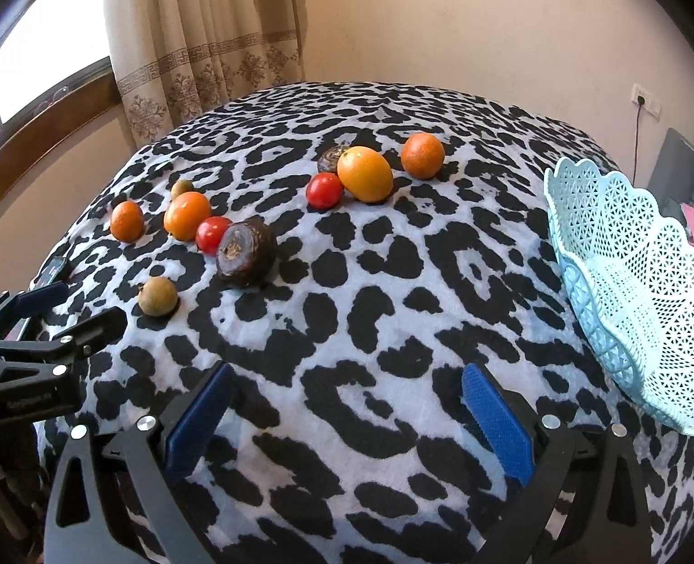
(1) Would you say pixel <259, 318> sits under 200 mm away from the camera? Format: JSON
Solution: {"result": true}
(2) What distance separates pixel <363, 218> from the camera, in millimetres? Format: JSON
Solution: {"result_mm": 197}
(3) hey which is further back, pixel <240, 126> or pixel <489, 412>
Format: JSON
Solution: {"result": "pixel <240, 126>"}
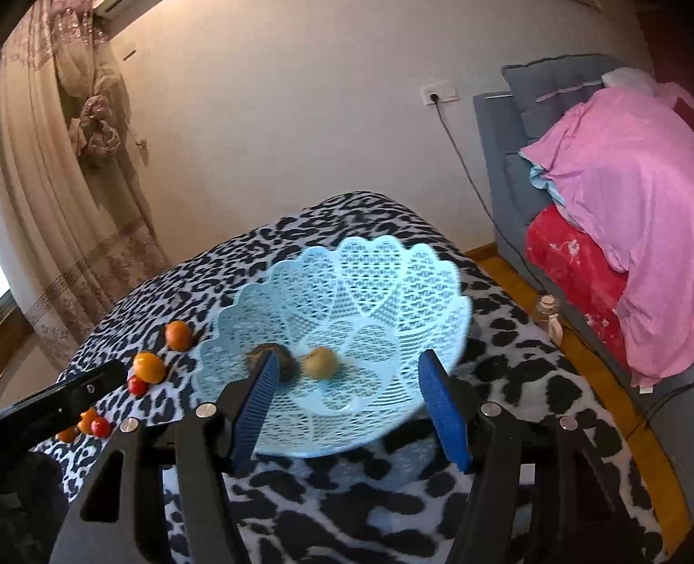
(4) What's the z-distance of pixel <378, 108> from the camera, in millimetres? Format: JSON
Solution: {"result_mm": 1050}
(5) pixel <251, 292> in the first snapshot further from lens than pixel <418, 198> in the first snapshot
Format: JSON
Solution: {"result": false}
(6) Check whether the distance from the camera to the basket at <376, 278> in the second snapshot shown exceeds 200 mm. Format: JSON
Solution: {"result": true}
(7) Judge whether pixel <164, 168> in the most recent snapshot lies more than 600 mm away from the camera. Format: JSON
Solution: {"result": true}
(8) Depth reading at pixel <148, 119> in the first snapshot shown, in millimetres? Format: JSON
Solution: {"result_mm": 500}
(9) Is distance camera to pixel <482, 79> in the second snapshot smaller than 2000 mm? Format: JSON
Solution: {"result": true}
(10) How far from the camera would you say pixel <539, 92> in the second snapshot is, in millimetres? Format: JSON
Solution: {"result_mm": 779}
